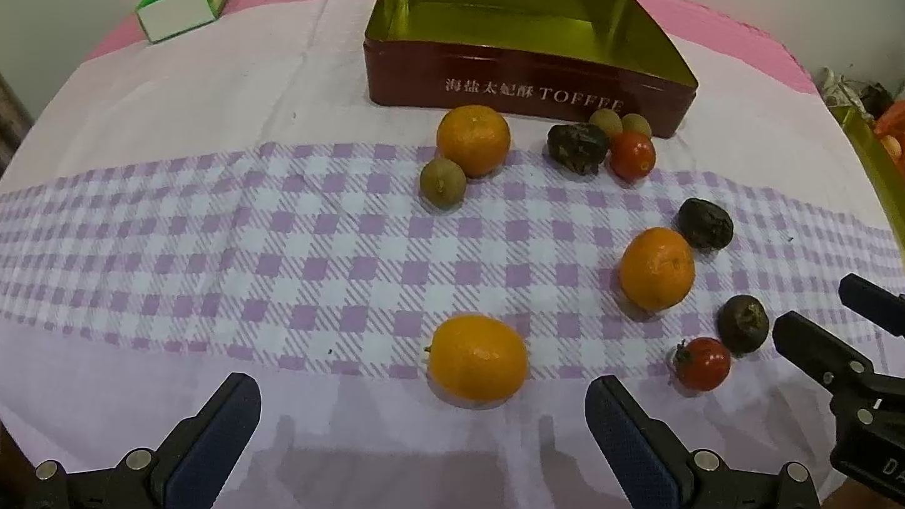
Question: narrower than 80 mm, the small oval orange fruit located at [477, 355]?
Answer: yes

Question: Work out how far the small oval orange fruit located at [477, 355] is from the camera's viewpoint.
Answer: Approximately 0.141 m.

